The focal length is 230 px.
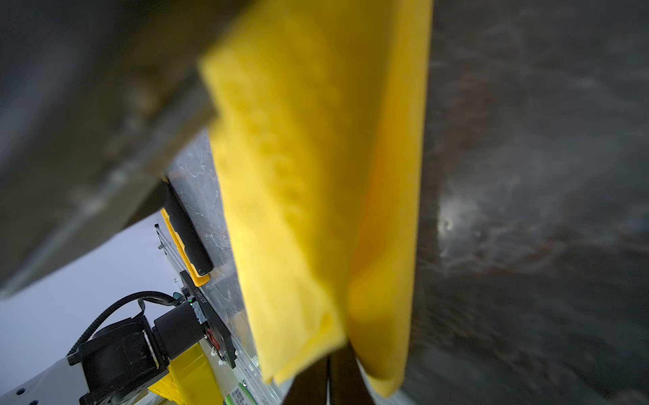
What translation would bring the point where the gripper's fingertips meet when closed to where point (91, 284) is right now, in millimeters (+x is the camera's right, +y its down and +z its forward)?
(-562, 149, 445)

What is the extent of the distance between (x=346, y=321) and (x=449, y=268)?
36 millimetres

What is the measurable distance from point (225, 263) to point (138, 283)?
0.602 m

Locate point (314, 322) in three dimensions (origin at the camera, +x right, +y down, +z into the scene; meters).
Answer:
(-0.004, 0.039, 0.075)

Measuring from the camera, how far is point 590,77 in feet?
0.102

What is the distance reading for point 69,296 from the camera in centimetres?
52.2

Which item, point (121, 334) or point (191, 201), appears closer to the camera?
point (191, 201)

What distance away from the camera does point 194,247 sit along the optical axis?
235 mm

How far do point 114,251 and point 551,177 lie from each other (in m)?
0.766

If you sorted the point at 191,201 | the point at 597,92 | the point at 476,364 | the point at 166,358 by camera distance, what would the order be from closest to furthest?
the point at 597,92 → the point at 476,364 → the point at 191,201 → the point at 166,358

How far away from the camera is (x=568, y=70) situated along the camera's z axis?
0.032 metres

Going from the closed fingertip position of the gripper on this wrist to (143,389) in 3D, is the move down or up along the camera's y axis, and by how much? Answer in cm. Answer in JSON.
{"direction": "down", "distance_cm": 18.8}

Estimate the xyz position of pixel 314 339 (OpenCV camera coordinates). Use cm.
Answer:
(-0.5, 4.4, 7.4)

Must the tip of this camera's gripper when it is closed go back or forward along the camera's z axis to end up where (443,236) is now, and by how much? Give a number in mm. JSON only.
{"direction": "back", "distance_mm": 41}

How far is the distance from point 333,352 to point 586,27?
84mm

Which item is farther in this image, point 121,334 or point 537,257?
point 121,334

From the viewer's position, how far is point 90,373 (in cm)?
26.3

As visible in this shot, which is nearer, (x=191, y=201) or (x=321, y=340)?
(x=321, y=340)

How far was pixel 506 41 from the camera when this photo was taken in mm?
36

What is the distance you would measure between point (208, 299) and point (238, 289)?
0.196m

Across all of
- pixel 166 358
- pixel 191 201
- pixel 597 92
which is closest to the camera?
pixel 597 92

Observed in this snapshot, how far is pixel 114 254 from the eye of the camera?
21.73 inches

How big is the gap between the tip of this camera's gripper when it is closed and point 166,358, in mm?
362

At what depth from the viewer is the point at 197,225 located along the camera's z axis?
0.228 m

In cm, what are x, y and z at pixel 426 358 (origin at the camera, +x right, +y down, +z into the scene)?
(3.0, 4.7, 6.9)

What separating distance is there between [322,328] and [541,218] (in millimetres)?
63

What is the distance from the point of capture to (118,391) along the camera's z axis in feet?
0.883
